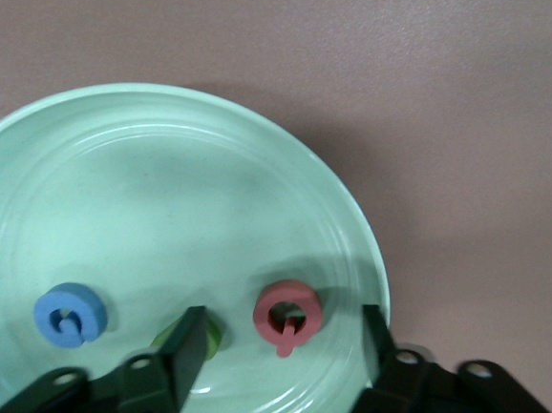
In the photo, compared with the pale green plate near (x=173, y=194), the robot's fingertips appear lower.
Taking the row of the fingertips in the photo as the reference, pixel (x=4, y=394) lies below it.
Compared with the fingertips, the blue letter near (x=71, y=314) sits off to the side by 10.5 cm left.
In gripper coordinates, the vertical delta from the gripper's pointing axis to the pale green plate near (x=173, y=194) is 5.6 cm up.
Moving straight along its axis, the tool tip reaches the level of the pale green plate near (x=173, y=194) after 0.7 cm.
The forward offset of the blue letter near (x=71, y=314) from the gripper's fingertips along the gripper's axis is 1.7 cm.
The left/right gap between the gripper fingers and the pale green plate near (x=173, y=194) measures 4.9 cm left.
